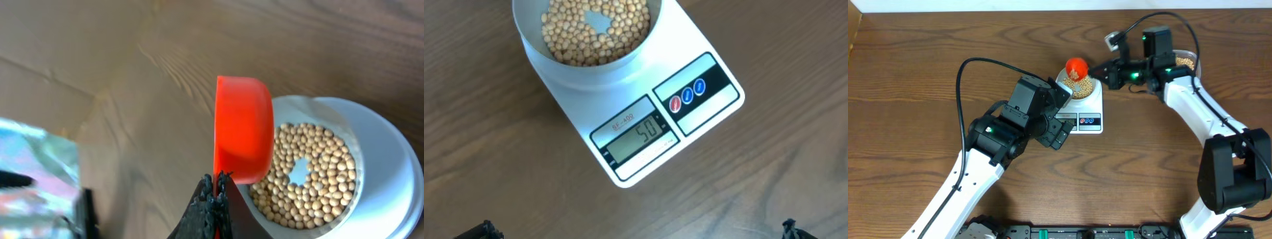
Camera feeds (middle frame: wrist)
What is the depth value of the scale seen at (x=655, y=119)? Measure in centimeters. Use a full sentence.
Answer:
Seen from the camera, the scale seen at (x=655, y=119) lies at a depth of 29.6 cm.
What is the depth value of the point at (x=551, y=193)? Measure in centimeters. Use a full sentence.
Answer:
Seen from the camera, the point at (x=551, y=193) lies at a depth of 30.4 cm.
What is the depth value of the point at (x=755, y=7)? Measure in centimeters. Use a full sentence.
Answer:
Seen from the camera, the point at (x=755, y=7) lies at a depth of 33.4 cm.
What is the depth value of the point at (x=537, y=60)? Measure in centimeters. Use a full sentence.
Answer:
Seen from the camera, the point at (x=537, y=60) lies at a depth of 26.0 cm.
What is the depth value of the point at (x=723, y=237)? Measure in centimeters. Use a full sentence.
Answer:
Seen from the camera, the point at (x=723, y=237) lies at a depth of 28.9 cm.
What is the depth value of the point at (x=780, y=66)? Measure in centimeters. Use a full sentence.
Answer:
Seen from the camera, the point at (x=780, y=66) lies at a depth of 32.0 cm.
